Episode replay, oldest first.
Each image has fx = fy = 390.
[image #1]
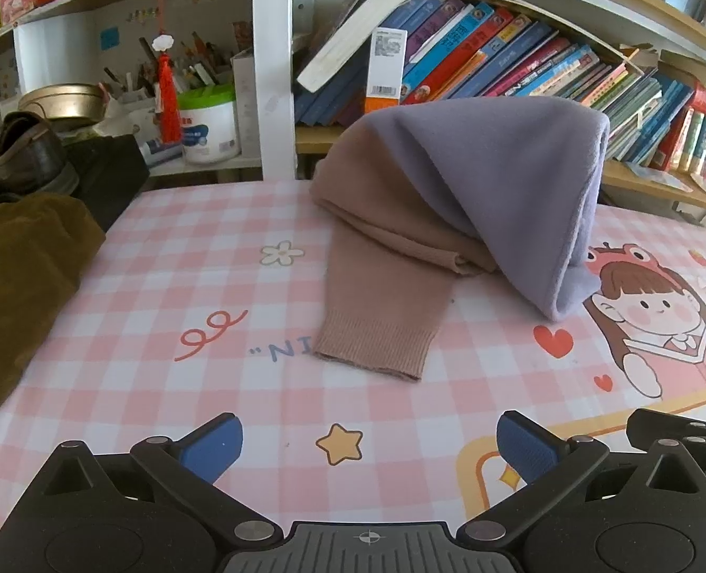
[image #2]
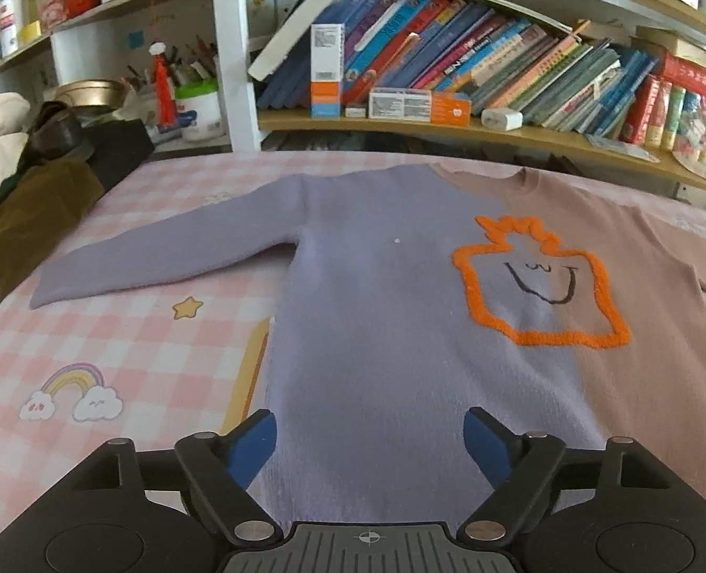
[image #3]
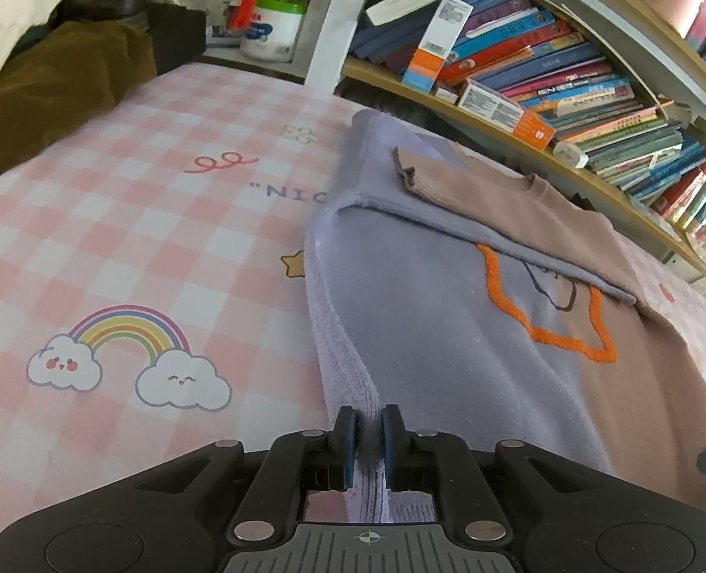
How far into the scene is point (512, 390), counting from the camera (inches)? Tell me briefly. Around 7.5 in.
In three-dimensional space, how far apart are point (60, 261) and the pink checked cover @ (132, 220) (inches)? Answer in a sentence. That's roughly 2.2 in.
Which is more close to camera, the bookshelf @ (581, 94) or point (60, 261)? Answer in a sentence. It's point (60, 261).
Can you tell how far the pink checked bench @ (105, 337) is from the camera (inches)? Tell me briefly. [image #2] Somewhere near 10.5 in.
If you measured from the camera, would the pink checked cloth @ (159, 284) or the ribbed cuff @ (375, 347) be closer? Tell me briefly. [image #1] Closer: the ribbed cuff
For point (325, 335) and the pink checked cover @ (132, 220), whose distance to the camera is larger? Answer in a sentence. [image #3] That would be the pink checked cover @ (132, 220).
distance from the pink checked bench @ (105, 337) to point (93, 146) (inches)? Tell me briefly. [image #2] Just about 15.5 in.
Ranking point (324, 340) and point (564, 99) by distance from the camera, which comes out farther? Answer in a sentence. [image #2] Point (564, 99) is further away.
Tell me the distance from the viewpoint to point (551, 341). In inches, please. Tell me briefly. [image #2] Estimated at 9.5 in.
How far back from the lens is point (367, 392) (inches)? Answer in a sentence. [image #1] The camera is 9.0 in from point (367, 392).
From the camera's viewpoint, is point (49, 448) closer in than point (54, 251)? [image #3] yes
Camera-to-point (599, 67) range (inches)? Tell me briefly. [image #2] 18.1 in.
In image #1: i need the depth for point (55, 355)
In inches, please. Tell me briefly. About 9.4 in.
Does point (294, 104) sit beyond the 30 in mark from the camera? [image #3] no
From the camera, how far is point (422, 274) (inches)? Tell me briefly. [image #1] Estimated at 12.2 in.
